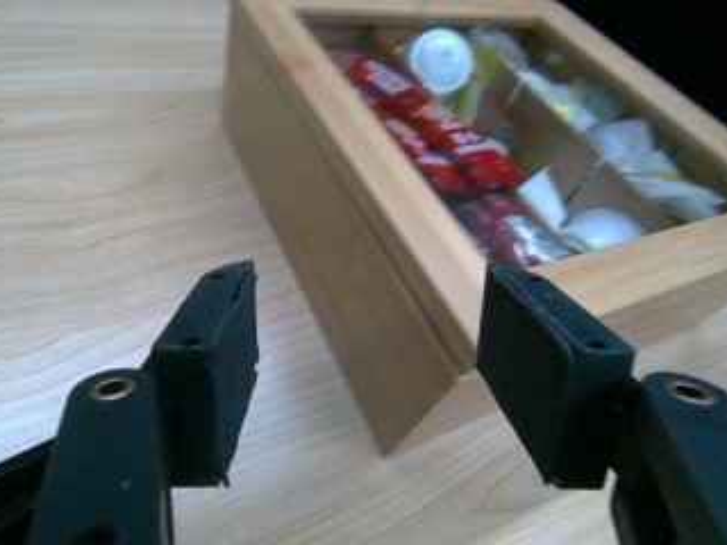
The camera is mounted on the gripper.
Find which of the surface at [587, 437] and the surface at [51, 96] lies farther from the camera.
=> surface at [51, 96]
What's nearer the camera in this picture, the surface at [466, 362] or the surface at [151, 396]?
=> surface at [151, 396]
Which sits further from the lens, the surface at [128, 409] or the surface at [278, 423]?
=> surface at [278, 423]
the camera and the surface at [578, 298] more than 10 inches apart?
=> No.
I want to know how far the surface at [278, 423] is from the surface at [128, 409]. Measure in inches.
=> 5.9
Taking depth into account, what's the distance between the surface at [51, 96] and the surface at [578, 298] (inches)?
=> 12.1
